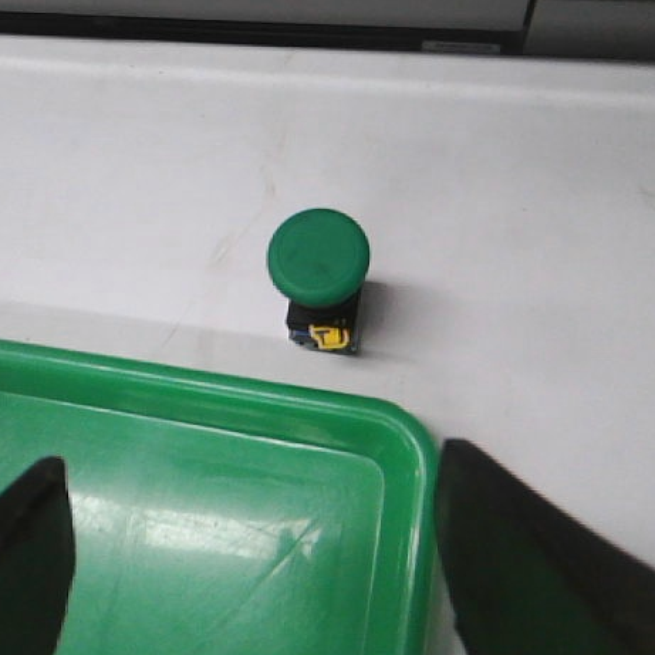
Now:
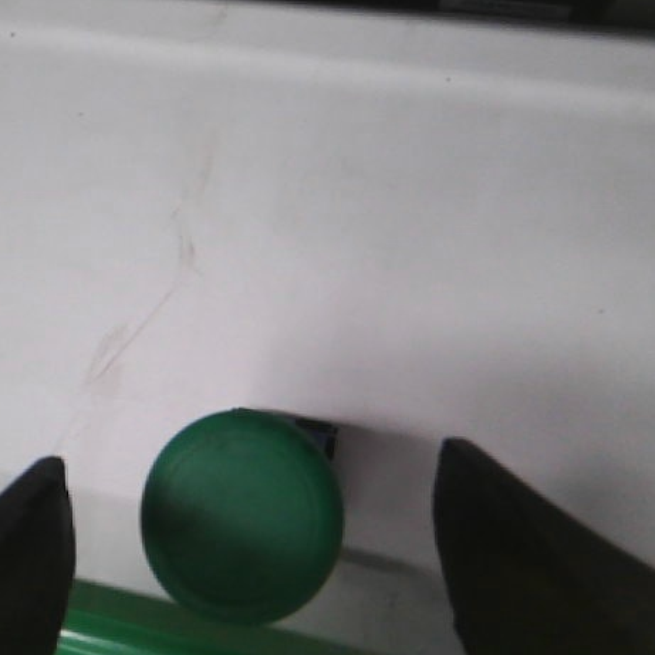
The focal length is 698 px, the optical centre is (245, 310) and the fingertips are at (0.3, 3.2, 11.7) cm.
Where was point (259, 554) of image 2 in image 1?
[328, 265]
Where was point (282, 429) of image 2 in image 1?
[338, 214]
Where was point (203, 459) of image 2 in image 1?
[299, 227]
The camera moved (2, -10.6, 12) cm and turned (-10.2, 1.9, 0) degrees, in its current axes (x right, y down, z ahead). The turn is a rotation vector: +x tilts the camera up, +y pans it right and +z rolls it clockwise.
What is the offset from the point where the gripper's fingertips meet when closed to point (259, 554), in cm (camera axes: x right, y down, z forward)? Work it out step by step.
Match in image 1: (328, 265)
Lens distortion: small
With the camera's turn undone = (328, 265) rotated by (10.2, -1.9, 0) degrees = (307, 138)
Parallax in y = 138 - 554 = -416 px
Pixels from centre = 138 - 310 = -172 px
Depth = (focal length * move down - pixels from centre * move ahead) / parallax = (698 * (-10.6) - (-172) * 12) / (-416) = (-7398.8 - (-2064)) / (-416) = -5334.8 / (-416) = 12.8 cm
Right of the camera = (x - centre x) * depth / focal length = (259 - 245) * 12.8 / 698 = 0.3 cm
Down from the camera = (y - centre y) * depth / focal length = (554 - 310) * 12.8 / 698 = 4.5 cm
From the fingertips = (right, down, depth) - fingertips = (0.3, 4.5, 12.8) - (0.3, 3.2, 11.7) = (0.0, 1.3, 1.1) cm
Would the fingertips close on that exact spot? maybe
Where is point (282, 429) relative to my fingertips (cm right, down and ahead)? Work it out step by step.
Match in image 1: (338, 214)
Lens distortion: small
With the camera's turn undone = (338, 214) rotated by (10.2, -1.9, 0) degrees = (318, 83)
Parallax in y = 83 - 429 = -346 px
Pixels from centre = 83 - 310 = -227 px
Depth = (focal length * move down - pixels from centre * move ahead) / parallax = (698 * (-10.6) - (-227) * 12) / (-346) = (-7398.8 - (-2724)) / (-346) = -4674.8 / (-346) = 13.5 cm
Right of the camera = (x - centre x) * depth / focal length = (282 - 245) * 13.5 / 698 = 0.7 cm
Down from the camera = (y - centre y) * depth / focal length = (429 - 310) * 13.5 / 698 = 2.3 cm
From the fingertips = (right, down, depth) - fingertips = (0.7, 2.3, 13.5) - (0.3, 3.2, 11.7) = (0.4, -0.9, 1.8) cm
Would the fingertips close on that exact spot? no
